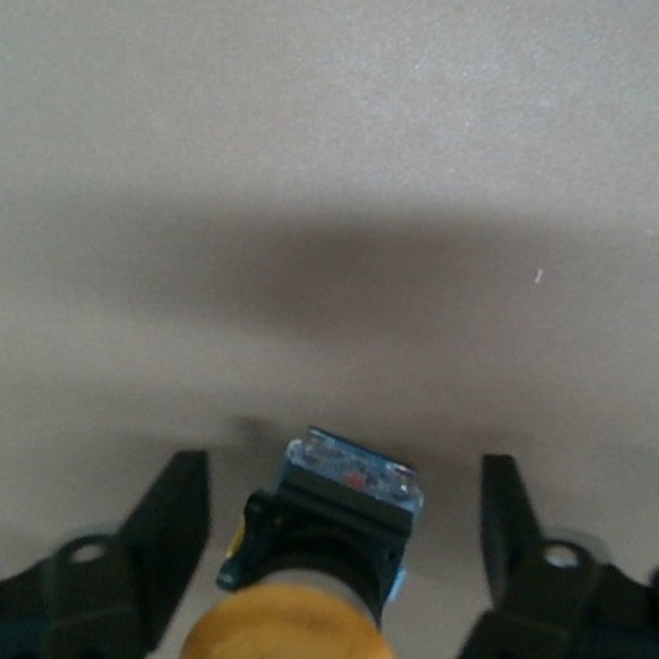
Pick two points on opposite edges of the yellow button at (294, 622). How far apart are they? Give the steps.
Physical span ≈ 3.0 cm
Endpoints: (197, 622), (373, 622)
Span in the image = 373 - 197 = 176 px
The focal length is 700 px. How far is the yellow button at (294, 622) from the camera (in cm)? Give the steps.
Depth = focal length · physical span / span in the image = 700 · 3.0 / 176 = 11.9 cm
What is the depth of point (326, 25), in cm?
18.0
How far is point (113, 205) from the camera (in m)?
0.185
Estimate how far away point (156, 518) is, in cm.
12.6
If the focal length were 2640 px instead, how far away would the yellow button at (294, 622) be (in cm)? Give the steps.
Depth = focal length · physical span / span in the image = 2640 · 3.0 / 176 = 45.0 cm
